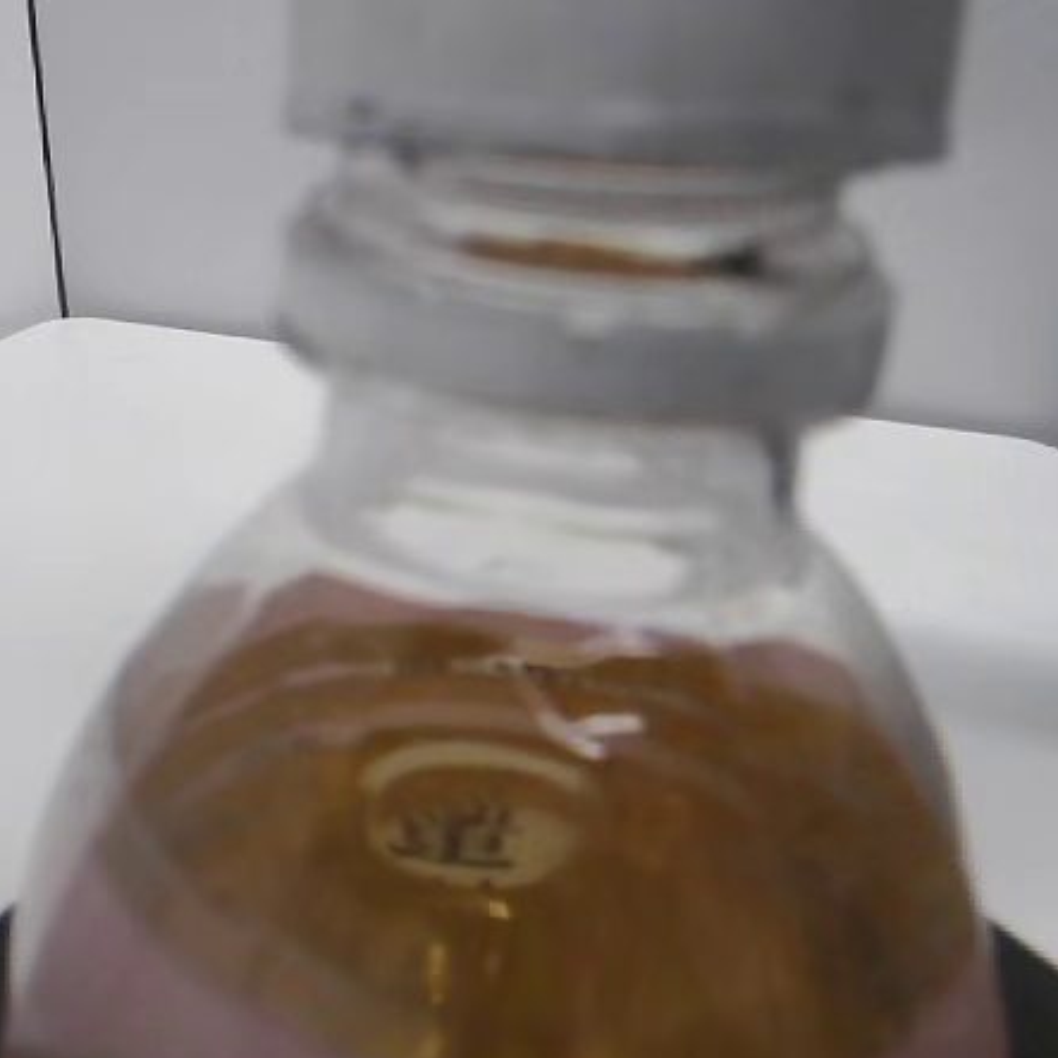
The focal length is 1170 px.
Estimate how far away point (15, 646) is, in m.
0.389
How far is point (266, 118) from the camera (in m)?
0.641
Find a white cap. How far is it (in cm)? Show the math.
Position in the image: (619, 84)
Edges: (287, 87), (951, 87)
Span in the image = 951 - 287 = 664 px
True span ≈ 33.1 cm
Depth = focal length * true span / span in the image = 1170 * 33.1 / 664 = 58.3 cm
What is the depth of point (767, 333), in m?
0.602
